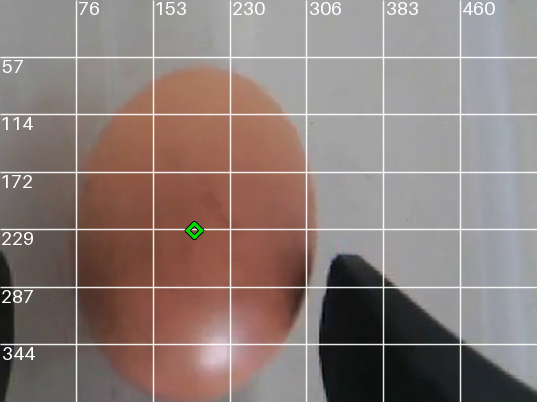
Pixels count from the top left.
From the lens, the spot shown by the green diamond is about 11 centimetres away.
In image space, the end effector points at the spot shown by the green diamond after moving up.
